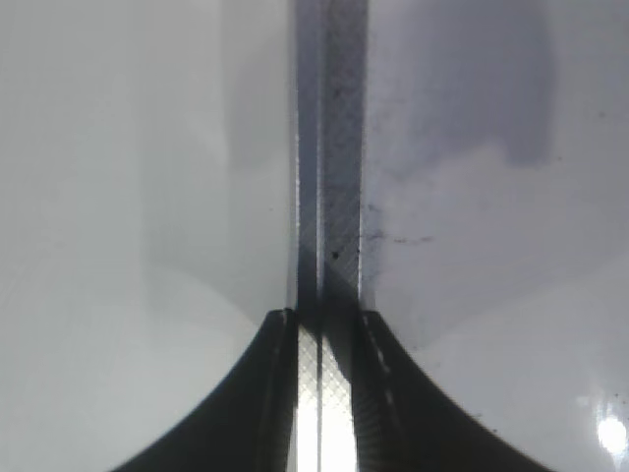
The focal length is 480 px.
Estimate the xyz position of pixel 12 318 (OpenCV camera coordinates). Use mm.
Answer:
(-75, 24, 121)

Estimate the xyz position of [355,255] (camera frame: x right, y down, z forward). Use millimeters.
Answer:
(10, 9, 120)

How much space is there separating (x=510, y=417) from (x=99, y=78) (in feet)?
0.443

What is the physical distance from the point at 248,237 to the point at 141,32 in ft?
0.171

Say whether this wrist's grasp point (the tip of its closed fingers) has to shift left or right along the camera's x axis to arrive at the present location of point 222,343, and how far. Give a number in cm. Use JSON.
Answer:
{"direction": "left", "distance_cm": 2.6}

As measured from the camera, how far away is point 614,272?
126 millimetres

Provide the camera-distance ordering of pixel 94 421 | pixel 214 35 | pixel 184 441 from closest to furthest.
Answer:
1. pixel 184 441
2. pixel 214 35
3. pixel 94 421

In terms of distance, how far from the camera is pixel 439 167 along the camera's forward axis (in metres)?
0.117

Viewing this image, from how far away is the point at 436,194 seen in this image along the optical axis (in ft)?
0.387

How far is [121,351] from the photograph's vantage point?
4.91 inches

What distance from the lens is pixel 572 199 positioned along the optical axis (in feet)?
0.396

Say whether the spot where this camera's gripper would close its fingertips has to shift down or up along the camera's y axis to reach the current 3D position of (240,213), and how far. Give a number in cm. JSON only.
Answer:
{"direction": "up", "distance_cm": 3.3}

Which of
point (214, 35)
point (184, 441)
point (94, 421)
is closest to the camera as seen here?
point (184, 441)

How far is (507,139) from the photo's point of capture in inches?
4.58

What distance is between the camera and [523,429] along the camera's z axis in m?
0.134

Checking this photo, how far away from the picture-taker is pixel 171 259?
4.72 inches

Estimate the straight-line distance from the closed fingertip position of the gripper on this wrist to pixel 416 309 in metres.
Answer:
0.026

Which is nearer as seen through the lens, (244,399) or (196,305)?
(244,399)

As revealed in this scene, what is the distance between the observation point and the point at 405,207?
11.8 cm

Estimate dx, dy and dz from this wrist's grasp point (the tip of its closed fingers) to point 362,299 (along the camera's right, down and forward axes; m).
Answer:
(0.010, -0.011, 0.003)

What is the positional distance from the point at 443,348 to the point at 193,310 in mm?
66

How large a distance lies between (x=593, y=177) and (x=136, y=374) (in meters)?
0.126

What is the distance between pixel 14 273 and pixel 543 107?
0.436 feet

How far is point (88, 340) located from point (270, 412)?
0.227 ft

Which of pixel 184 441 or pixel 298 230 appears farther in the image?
pixel 298 230

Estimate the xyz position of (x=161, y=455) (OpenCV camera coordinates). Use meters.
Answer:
(-0.020, 0.031, 0.064)
